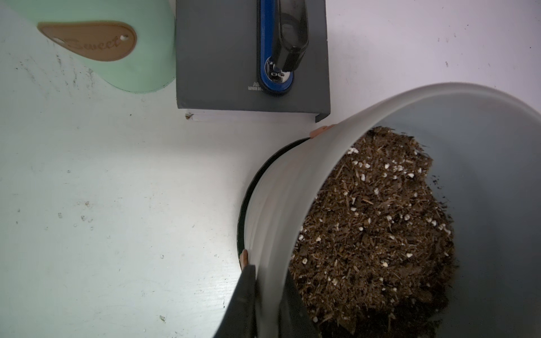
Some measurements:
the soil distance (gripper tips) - 10.3 centimetres
